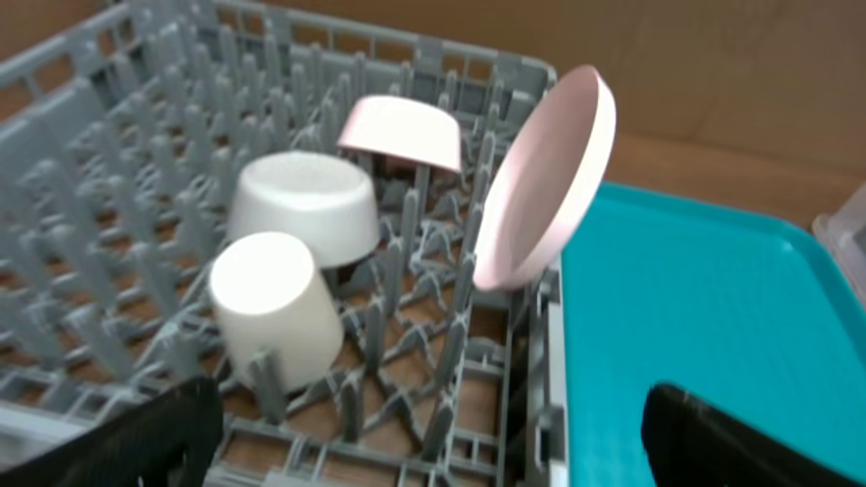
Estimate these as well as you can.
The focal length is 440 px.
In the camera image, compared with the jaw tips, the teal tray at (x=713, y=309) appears higher.
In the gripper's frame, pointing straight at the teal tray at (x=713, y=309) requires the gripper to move down.
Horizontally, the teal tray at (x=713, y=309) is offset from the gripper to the right.
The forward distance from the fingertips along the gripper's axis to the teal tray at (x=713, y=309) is 280 millimeters.
